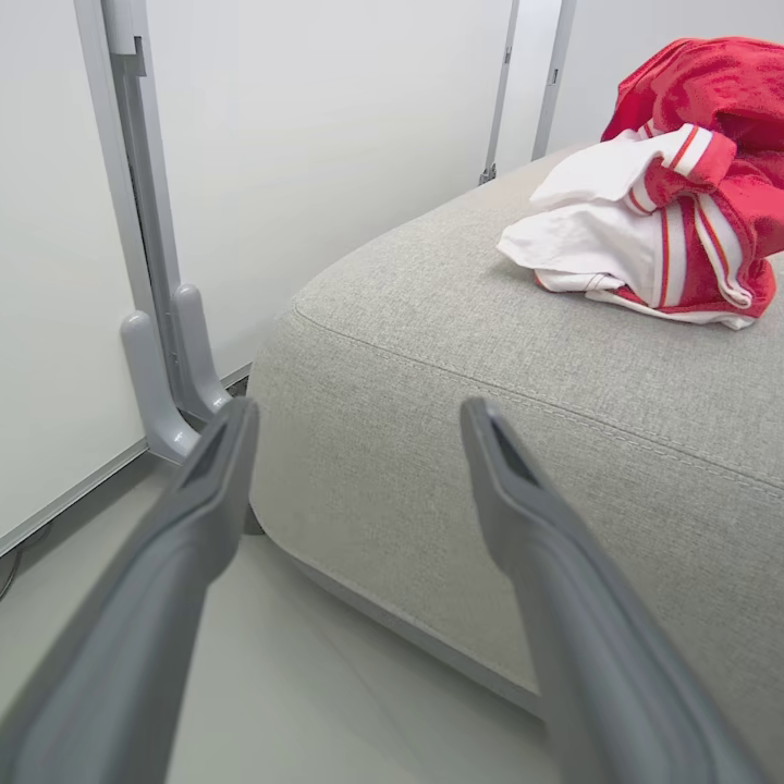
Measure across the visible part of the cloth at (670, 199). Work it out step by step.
Physical size ≈ 18.7 cm
Edges: (621, 305), (745, 38)
Size in pixels = √((745 - 621)² + (305 - 38)²) = 294 px
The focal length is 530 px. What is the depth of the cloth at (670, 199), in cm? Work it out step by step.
Distance = focal length × physical size / size in pixels = 530 × 18.7 / 294 = 33.7 cm
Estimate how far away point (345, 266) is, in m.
0.459
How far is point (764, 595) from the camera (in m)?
0.258
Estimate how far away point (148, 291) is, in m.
0.594
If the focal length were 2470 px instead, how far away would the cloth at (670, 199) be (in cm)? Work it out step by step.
Distance = focal length × physical size / size in pixels = 2470 × 18.7 / 294 = 157.1 cm
